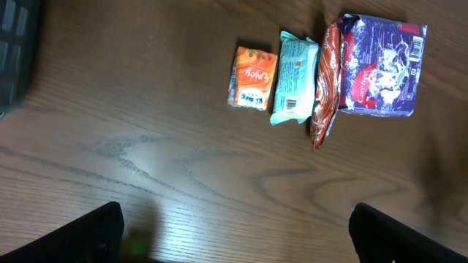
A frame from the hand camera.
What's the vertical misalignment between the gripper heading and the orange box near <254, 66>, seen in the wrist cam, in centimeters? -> 1.4 centimeters up.
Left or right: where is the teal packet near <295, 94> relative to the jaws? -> Right.
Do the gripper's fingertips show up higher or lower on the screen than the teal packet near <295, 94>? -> Lower.
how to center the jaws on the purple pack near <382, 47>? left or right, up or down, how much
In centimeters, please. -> 19.3 centimeters right, 3.6 centimeters up.
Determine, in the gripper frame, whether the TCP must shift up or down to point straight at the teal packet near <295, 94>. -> Down.
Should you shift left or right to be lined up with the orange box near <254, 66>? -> Right.
